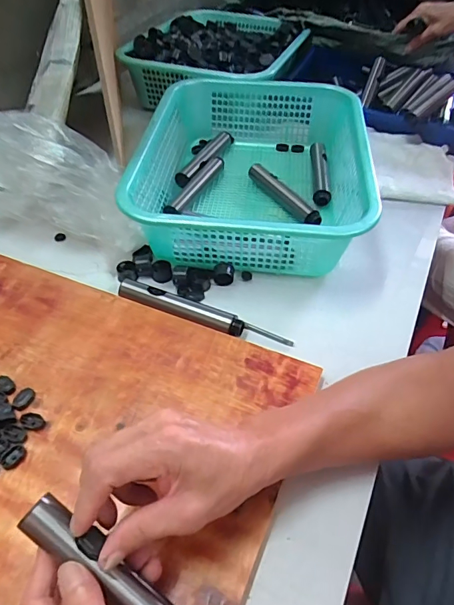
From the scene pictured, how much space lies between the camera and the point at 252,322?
493mm

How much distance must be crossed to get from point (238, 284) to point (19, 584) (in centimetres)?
35.9

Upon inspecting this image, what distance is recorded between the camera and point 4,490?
1.168 ft

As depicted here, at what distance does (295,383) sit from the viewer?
1.409 feet

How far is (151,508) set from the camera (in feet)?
0.91

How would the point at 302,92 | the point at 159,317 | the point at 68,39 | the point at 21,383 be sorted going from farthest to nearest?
the point at 302,92
the point at 68,39
the point at 159,317
the point at 21,383

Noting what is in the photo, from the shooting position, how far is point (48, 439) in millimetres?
386

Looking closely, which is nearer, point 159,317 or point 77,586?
point 77,586

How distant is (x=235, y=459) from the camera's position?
0.30 meters

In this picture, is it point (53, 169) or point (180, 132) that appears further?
point (180, 132)

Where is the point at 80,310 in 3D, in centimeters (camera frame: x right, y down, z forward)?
(-16.6, 0.9, 49.3)

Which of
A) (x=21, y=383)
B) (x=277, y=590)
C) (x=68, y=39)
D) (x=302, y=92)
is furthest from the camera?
(x=302, y=92)

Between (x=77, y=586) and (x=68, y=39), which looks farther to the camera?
(x=68, y=39)

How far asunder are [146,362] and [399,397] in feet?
0.80

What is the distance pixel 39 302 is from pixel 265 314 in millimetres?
260

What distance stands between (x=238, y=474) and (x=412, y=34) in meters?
0.74

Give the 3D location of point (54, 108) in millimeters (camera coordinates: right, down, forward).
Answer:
(-239, -268, 600)

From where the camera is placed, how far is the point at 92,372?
17.18 inches

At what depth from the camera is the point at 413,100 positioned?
0.69m

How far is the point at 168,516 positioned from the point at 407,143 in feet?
2.17

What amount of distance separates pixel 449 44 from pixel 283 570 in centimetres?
80.9

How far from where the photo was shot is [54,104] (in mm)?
598

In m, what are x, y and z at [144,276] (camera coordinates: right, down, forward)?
(-0.102, -0.033, 0.536)
